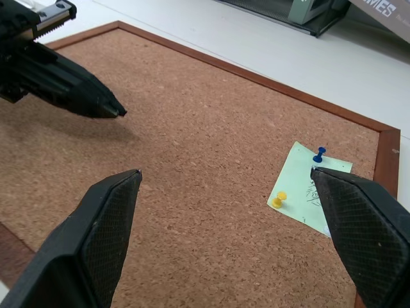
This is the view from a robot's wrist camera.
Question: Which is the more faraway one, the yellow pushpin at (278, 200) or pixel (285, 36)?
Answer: Pixel (285, 36)

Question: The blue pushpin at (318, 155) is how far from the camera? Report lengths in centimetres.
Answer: Around 21.0cm

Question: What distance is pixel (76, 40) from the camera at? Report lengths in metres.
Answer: Around 0.311m

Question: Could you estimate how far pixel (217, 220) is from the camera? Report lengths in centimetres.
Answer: Around 16.3cm

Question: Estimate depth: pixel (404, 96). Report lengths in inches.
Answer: Around 13.3in

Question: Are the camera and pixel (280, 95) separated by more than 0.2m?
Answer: Yes

